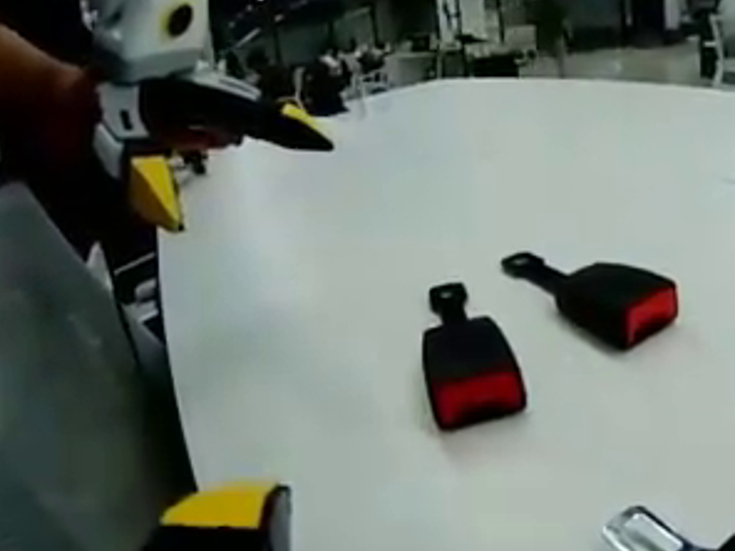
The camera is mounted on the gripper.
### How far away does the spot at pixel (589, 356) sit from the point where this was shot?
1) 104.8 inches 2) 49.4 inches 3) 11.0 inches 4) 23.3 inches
3

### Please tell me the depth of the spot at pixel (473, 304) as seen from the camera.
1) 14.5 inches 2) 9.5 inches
1

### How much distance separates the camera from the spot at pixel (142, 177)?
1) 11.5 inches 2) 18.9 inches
1

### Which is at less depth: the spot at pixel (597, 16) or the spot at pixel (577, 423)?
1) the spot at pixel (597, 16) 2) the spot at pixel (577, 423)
2

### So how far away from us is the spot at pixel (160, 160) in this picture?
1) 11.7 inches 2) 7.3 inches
1

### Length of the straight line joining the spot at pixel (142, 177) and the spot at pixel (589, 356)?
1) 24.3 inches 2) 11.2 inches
2

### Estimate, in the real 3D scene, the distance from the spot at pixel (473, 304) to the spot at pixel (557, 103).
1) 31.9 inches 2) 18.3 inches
1

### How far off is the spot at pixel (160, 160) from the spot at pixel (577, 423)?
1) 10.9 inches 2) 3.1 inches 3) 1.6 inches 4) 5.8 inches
1

